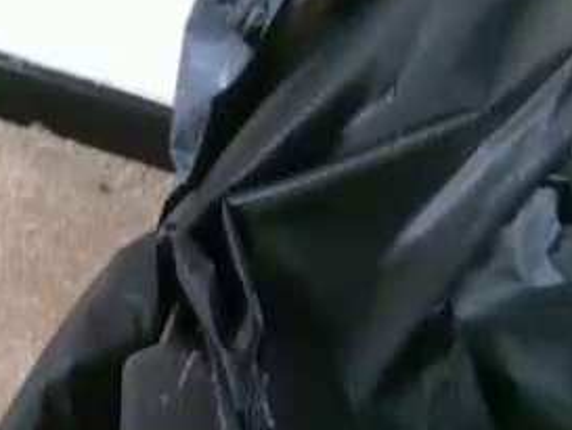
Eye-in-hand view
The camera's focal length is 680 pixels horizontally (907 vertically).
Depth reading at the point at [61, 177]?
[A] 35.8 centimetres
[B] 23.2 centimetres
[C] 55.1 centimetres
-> [C]
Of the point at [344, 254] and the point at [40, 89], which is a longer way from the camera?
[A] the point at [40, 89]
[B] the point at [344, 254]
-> [A]
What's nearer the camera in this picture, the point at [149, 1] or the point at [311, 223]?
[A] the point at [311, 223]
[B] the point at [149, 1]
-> [A]
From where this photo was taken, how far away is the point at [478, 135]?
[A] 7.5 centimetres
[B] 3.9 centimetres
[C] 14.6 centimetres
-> [C]
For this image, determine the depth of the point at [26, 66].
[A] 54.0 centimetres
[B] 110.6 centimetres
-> [A]
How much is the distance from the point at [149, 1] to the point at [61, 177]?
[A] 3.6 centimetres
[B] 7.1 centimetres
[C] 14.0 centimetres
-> [C]
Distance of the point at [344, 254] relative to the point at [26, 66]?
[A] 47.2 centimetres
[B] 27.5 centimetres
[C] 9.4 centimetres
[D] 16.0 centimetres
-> [A]
